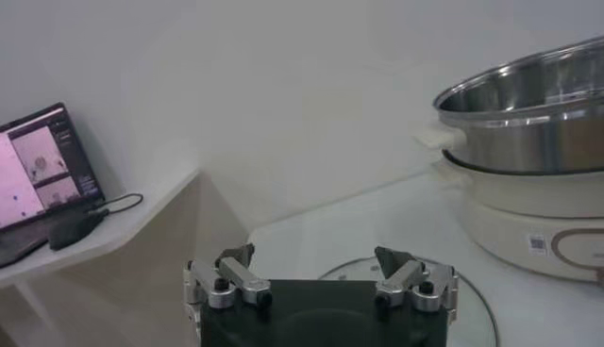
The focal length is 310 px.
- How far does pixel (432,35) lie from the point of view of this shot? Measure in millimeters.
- 649mm
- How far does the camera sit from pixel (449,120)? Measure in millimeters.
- 393mm
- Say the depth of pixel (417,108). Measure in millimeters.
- 700mm
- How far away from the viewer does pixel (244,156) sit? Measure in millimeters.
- 757mm
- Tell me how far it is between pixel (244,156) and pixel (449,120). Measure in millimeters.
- 491mm
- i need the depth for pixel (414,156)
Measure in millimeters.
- 734mm
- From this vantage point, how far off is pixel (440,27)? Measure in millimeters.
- 644mm
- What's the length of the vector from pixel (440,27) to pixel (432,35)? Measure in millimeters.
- 20mm
